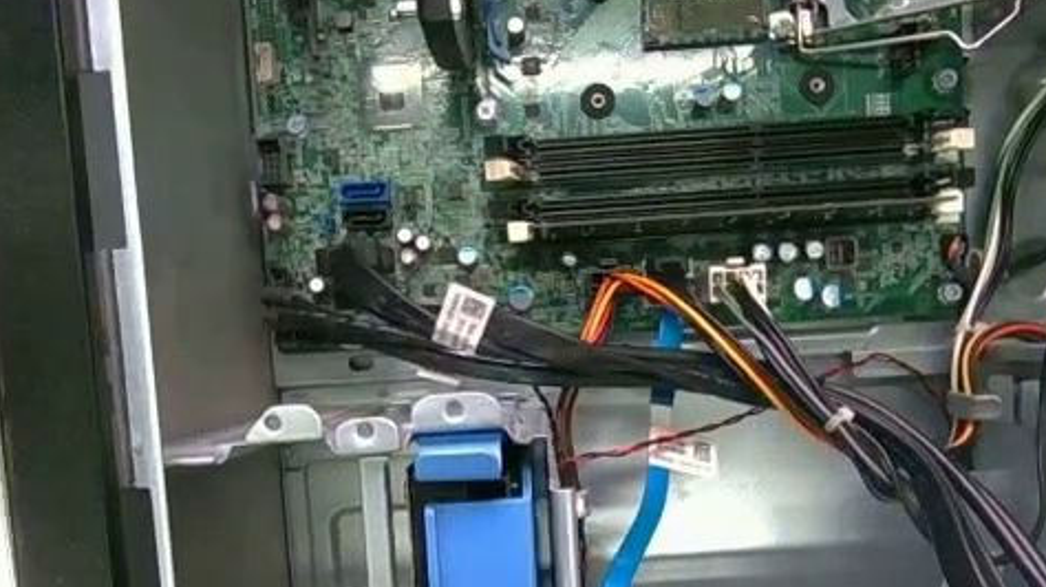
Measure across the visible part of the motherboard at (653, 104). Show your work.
Real span ≈ 24.5 cm
Edges: (254, 104), (963, 104)
Apparent span = 963 − 254 = 709 px
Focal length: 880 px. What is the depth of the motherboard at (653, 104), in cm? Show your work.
Distance = focal length × real span ÷ apparent span = 880 × 24.5 ÷ 709 = 30.4 cm
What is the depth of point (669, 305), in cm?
26.6
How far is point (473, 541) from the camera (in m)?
0.17
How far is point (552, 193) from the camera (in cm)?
30.3
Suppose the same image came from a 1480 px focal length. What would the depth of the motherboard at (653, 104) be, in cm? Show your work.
Distance = focal length × real span ÷ apparent span = 1480 × 24.5 ÷ 709 = 51.1 cm
